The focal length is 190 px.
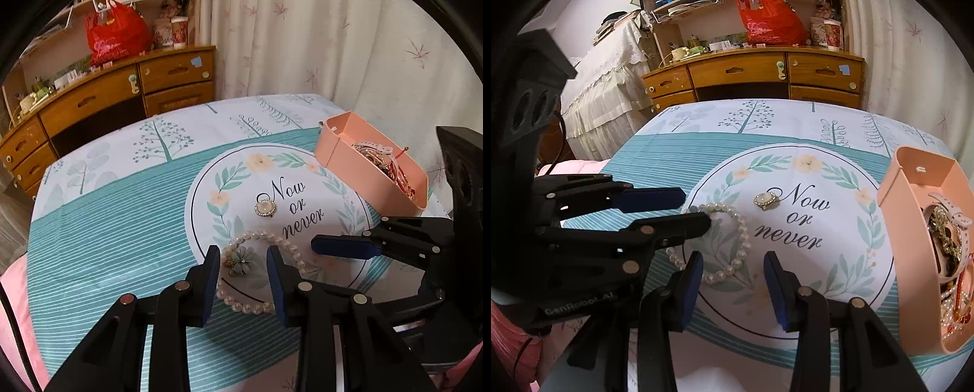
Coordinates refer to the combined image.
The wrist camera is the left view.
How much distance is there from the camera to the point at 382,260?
148 millimetres

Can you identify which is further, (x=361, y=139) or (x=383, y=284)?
(x=361, y=139)

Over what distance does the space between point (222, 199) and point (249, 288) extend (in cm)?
8.7

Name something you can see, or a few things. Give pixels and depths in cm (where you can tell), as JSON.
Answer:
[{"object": "green flower charm", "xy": [239, 262], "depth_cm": 14.4}, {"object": "tablecloth", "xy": [105, 229], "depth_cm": 14.8}, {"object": "pink tray", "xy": [356, 168], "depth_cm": 18.4}, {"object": "small round brooch", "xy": [265, 208], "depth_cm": 17.5}, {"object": "pearl bracelet", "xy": [259, 271]}]

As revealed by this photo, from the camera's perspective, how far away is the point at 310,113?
322 mm

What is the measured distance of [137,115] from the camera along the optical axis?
26.41 inches

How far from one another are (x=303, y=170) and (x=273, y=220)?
8.4 centimetres

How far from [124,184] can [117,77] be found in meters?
0.671

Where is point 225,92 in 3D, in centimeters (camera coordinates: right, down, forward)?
(-7.0, -50.4, 73.0)

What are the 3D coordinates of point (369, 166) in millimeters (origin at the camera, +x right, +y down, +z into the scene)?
(144, -42, 168)

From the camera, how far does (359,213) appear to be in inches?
7.17

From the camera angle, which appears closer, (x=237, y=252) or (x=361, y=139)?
(x=237, y=252)

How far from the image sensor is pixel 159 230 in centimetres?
15.4

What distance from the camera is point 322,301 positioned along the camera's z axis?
6.6 cm

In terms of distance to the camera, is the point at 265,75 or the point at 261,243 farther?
the point at 265,75

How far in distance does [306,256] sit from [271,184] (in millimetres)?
84

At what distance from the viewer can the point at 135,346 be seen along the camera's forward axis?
0.044 m

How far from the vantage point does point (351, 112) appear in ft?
0.815
